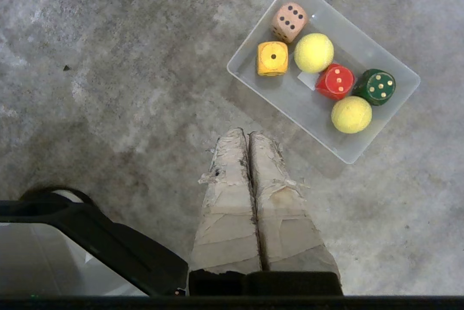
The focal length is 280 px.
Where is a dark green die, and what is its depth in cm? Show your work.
Location: (375, 87)
Edge pixels: (361, 78), (392, 96)
Size in pixels = sqrt((392 - 361)^2 + (96 - 78)^2) = 36 px
True size: about 5.8 cm
Distance = focal length * true size / size in pixels = 280 * 5.8 / 36 = 45.1 cm
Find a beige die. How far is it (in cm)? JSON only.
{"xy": [288, 21], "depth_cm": 45.9}
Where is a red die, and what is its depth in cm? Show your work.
Location: (335, 81)
Edge pixels: (320, 74), (351, 89)
Size in pixels = sqrt((351 - 320)^2 + (89 - 74)^2) = 34 px
True size: about 5.7 cm
Distance = focal length * true size / size in pixels = 280 * 5.7 / 34 = 46.9 cm
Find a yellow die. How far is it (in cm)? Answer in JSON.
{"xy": [272, 58], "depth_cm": 46.7}
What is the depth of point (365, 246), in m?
0.564
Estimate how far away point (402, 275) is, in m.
0.570
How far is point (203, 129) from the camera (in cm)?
53.9
